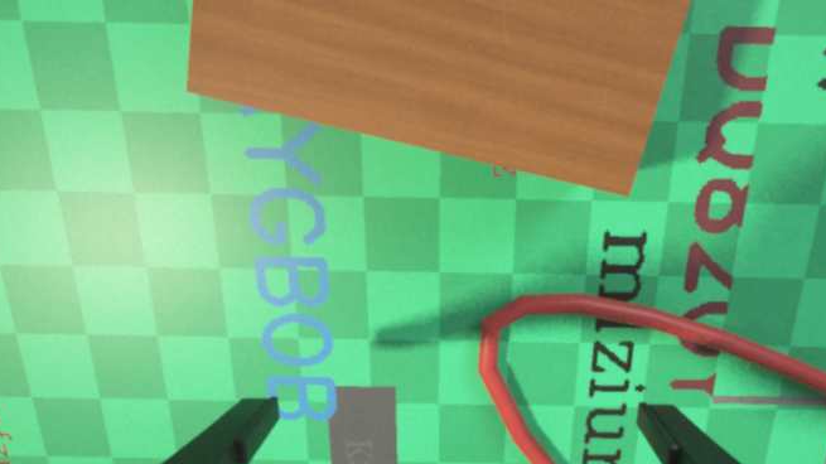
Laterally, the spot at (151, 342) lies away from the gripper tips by 9.6 centimetres to the left.
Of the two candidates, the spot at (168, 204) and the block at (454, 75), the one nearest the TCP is the block at (454, 75).
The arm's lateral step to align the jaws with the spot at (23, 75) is 11.7 centimetres to the left.
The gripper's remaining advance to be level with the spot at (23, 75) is 3.5 centimetres.
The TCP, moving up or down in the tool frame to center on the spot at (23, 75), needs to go 8.2 centimetres up.
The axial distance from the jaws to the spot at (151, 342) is 3.6 centimetres.
